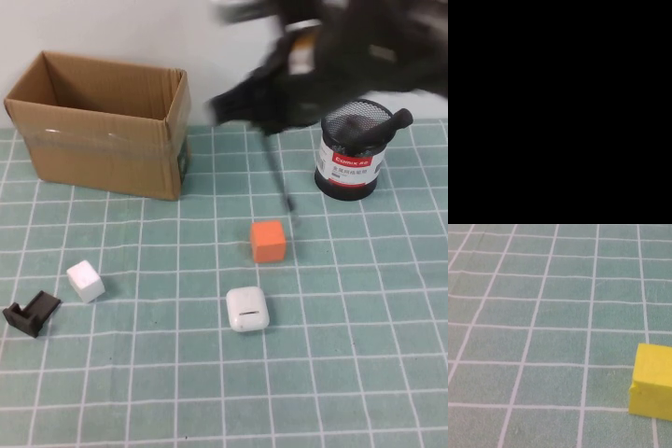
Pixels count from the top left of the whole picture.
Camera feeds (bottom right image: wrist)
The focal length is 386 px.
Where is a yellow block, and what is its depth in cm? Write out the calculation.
Position in the image: (659, 380)
Edge pixels: (653, 417), (666, 346)
Apparent span = sqrt((666 - 653)^2 + (417 - 346)^2) = 72 px
Actual span ≈ 4.8 cm
Depth = focal length * actual span / apparent span = 386 * 4.8 / 72 = 25.7 cm
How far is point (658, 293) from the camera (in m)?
0.369
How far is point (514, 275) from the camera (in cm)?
38.4
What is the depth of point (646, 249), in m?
0.431
